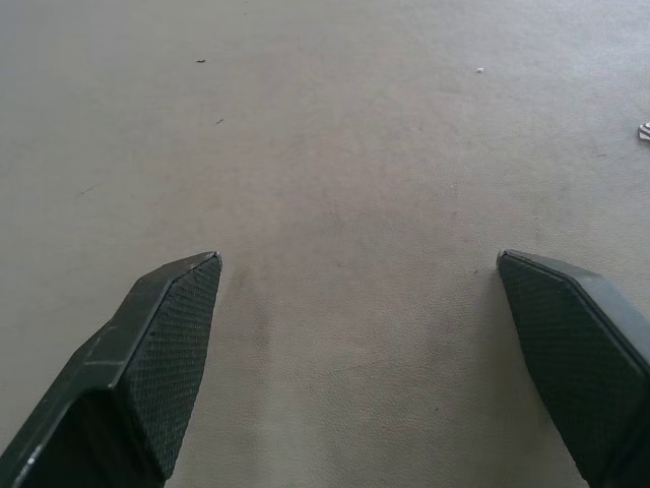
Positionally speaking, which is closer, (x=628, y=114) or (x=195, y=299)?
(x=195, y=299)

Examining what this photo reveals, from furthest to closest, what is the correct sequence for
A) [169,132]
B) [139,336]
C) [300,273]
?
[169,132] > [300,273] > [139,336]

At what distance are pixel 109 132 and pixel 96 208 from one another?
37 mm

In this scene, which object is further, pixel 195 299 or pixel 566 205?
pixel 566 205

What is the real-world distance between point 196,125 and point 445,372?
11.9cm

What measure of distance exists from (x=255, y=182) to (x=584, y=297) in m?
0.10

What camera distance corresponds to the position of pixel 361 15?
0.17m

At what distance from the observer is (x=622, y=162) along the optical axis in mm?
119

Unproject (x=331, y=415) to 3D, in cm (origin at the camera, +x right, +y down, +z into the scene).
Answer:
(0.1, 3.8, 8.8)

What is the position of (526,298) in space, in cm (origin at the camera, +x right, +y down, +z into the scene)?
(4.3, 1.1, 8.5)

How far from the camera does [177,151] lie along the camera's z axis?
0.14 meters

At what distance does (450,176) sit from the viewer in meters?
0.12

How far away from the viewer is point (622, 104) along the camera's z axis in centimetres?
13.1

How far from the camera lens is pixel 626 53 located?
0.471 feet

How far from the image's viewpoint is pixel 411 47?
15.9 cm

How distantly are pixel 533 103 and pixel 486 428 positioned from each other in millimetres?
108

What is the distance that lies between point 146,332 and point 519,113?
132 mm

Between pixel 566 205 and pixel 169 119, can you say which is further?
pixel 169 119

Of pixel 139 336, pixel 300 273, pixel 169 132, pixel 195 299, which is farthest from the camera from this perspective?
pixel 169 132

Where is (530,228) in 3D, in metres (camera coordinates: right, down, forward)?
(0.057, -0.005, 0.111)

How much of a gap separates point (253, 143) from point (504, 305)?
0.310 ft

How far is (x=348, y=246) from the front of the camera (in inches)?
4.45

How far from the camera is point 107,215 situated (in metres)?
0.13
